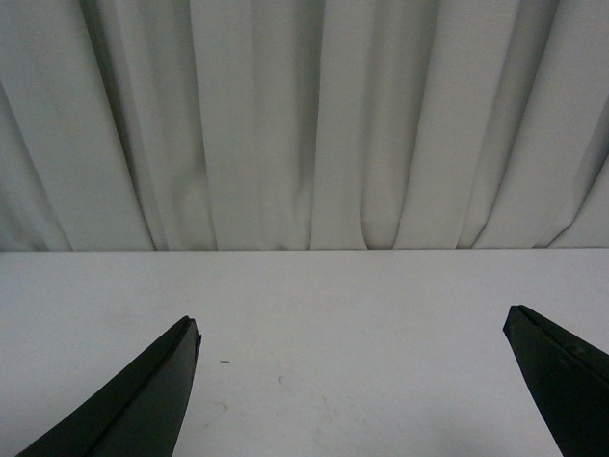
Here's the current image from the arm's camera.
Operator: Which of the two, point (x=196, y=200) or point (x=338, y=75), is further from the camera?
Robot: Point (x=196, y=200).
Operator: Based on this photo, what's the distance between point (x=196, y=200) and point (x=338, y=75)?
Robot: 267 millimeters.
Operator: Estimate depth: point (x=280, y=425).
Robot: 352 millimeters.
